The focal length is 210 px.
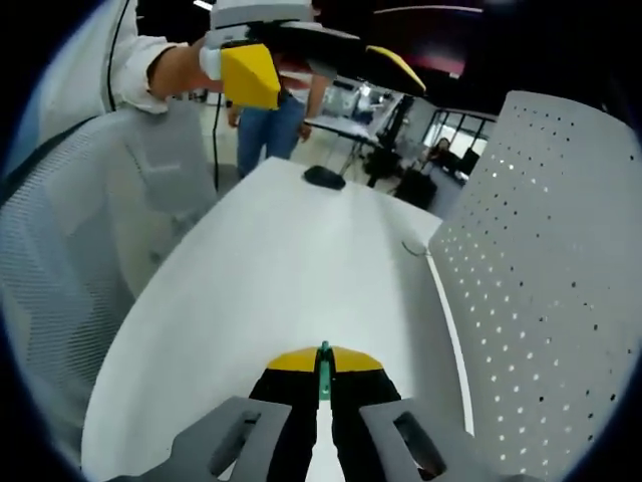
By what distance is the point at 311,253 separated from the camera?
28.9 centimetres

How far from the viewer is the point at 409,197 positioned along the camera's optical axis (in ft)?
8.102

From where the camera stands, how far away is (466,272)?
0.851ft

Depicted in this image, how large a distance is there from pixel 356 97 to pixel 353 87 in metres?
0.349

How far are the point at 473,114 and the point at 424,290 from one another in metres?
5.523

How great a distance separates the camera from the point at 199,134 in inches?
9.50

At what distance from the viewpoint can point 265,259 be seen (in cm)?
25.4

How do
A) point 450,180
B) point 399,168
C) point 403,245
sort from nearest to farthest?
point 403,245, point 450,180, point 399,168

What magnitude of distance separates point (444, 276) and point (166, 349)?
383 mm

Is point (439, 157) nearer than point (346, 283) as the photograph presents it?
No

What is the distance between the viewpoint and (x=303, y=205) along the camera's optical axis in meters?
0.380

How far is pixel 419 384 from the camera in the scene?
7.11 inches

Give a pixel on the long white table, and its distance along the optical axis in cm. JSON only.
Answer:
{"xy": [271, 292], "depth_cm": 22.0}

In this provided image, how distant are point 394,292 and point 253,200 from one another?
270mm

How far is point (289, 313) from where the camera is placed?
0.208m

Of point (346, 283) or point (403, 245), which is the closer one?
point (346, 283)

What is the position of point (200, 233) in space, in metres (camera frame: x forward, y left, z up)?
(0.246, 0.165, 0.020)

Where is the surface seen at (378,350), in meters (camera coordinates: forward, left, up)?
(0.204, -0.058, -0.110)

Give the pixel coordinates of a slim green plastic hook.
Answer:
(324, 379)
